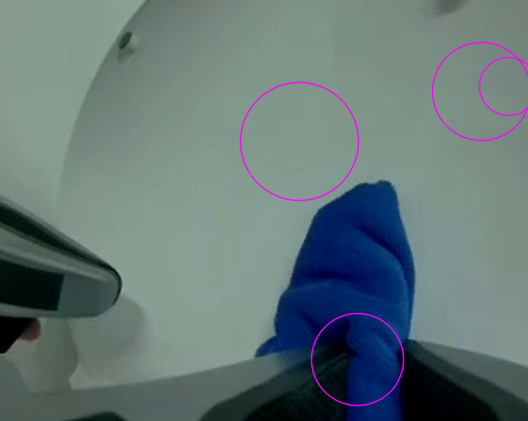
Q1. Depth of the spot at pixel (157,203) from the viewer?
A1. approx. 22.6cm

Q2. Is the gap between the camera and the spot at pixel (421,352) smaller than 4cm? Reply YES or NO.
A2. NO

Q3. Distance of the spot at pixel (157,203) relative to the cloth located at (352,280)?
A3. approx. 17.5cm

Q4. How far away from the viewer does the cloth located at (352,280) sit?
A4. approx. 10.3cm

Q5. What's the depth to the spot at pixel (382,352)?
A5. approx. 8.5cm

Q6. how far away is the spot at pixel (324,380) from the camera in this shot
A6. approx. 7.7cm

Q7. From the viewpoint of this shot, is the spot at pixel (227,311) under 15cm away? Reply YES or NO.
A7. NO

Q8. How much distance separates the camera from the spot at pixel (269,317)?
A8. approx. 16.8cm

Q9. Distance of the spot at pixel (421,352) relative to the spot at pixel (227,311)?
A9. approx. 13.7cm

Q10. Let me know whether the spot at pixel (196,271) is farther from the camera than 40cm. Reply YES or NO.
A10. NO

